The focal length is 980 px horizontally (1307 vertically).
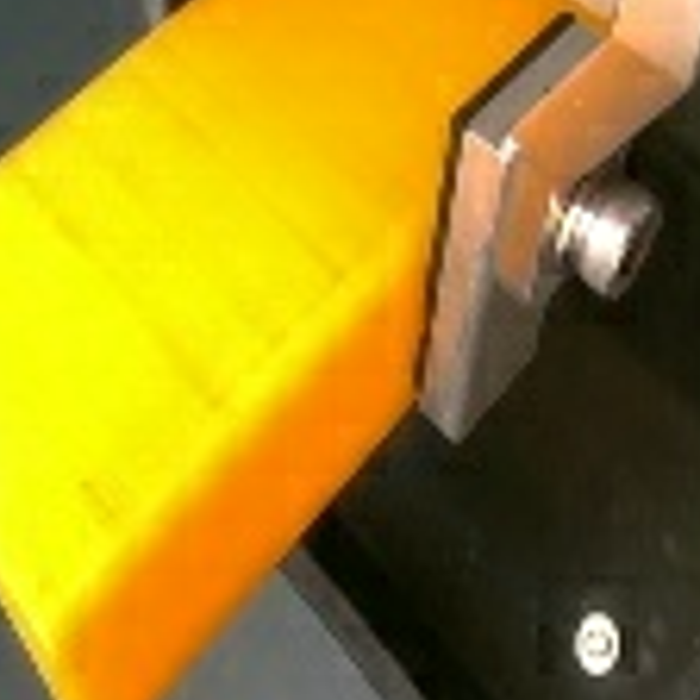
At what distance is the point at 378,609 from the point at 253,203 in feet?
0.352

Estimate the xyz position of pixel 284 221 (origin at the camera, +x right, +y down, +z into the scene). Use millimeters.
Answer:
(-9, -13, 130)

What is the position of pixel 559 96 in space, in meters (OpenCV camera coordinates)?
(0.024, -0.022, 0.117)

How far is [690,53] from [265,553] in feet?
0.226

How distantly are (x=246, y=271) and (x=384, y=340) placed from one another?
0.020 meters

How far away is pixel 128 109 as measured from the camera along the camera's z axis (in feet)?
0.452

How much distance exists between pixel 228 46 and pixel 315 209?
0.026 m

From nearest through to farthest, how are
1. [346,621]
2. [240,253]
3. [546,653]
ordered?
[240,253] → [346,621] → [546,653]

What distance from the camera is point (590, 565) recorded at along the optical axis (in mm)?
237

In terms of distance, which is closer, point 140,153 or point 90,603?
point 90,603

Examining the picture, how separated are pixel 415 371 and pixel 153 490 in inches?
1.86

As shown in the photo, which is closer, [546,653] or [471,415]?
[471,415]

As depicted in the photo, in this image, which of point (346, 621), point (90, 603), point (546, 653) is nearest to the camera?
point (90, 603)

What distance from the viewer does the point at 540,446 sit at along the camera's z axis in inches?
9.68

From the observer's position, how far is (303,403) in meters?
0.123

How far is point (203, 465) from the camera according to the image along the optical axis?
4.52 inches

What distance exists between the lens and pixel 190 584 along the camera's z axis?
12.0 centimetres

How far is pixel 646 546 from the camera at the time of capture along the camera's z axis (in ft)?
0.766

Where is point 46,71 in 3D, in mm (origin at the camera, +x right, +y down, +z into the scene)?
(-104, -71, 332)

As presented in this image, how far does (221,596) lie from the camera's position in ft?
0.421

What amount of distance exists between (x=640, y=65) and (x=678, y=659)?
0.466 ft

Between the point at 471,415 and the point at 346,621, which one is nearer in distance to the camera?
the point at 471,415

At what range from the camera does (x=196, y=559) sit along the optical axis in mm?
118
